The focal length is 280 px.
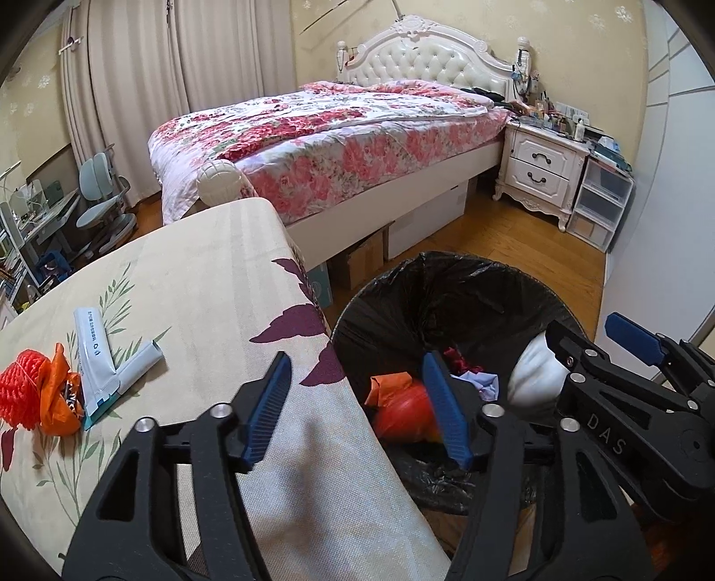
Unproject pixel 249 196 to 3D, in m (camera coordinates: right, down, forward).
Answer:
(-0.224, -0.189, 0.514)

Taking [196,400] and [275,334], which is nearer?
[196,400]

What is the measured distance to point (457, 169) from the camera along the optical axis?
112.7 cm

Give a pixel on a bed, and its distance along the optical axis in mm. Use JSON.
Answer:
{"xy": [335, 134], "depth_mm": 634}

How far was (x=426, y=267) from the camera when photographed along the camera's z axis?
308 mm

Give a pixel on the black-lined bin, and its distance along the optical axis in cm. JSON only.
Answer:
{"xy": [447, 286], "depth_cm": 32.4}

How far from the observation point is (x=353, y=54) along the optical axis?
78.62 inches

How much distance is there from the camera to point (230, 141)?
0.541 m

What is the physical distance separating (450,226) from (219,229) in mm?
1317

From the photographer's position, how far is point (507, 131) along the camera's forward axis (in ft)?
4.118

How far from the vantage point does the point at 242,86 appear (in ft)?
6.843

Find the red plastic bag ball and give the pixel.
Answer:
(402,416)

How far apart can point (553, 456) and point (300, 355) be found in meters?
0.135

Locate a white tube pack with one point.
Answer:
[98,362]

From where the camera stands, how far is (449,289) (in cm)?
32.5

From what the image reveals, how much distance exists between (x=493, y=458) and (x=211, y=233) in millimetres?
292

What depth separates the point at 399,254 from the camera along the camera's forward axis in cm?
122.4

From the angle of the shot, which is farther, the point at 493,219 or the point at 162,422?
the point at 493,219

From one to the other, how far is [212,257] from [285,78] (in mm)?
3234

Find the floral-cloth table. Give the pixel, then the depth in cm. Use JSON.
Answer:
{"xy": [201, 277], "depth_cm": 20.4}

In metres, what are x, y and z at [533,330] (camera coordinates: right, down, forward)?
(0.203, 0.048, 0.272)

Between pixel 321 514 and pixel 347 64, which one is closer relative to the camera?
pixel 321 514

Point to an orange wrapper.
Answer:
(56, 399)
